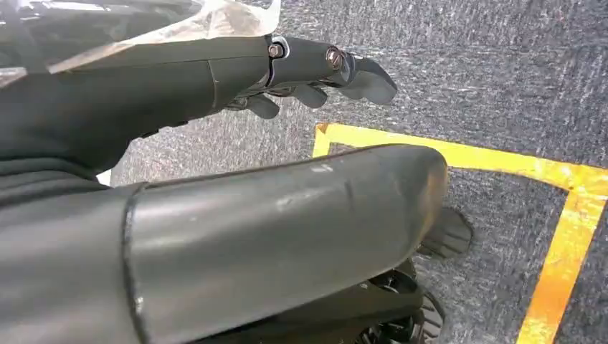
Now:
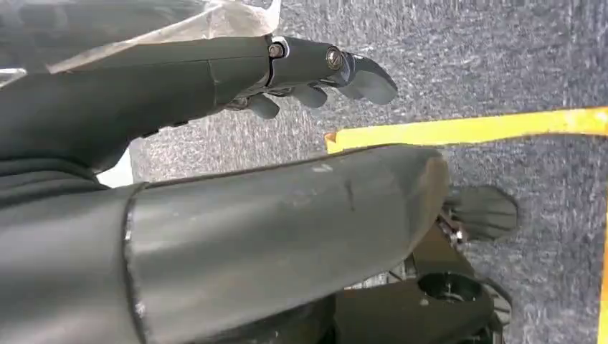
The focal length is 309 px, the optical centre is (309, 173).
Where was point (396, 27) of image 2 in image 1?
[409, 40]
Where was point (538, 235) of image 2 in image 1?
[483, 263]
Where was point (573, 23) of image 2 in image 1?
[564, 80]
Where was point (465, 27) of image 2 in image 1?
[471, 57]
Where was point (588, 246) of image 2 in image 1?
[522, 283]
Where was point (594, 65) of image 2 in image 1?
[571, 123]
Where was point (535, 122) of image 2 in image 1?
[509, 161]
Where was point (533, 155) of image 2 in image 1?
[499, 191]
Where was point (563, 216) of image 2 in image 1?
[509, 252]
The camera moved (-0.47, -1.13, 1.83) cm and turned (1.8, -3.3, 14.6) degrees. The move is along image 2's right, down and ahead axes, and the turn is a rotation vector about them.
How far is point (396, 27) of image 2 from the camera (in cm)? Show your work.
Same point in image 1: (409, 40)
Lens distortion: small
With the camera's turn undone = (409, 40) rotated by (-1.8, 3.3, -14.6) degrees = (391, 26)
Disparity in x = 391 - 396 = -5 px, too small to triangulate
Depth by eye ≈ 59.1 cm
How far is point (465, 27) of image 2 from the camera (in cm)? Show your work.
Same point in image 1: (471, 57)
Lens distortion: small
With the camera's turn undone = (471, 57) rotated by (-1.8, 3.3, -14.6) degrees = (458, 25)
Disparity in x = 458 - 465 = -7 px, too small to triangulate
Depth by eye ≈ 52.2 cm
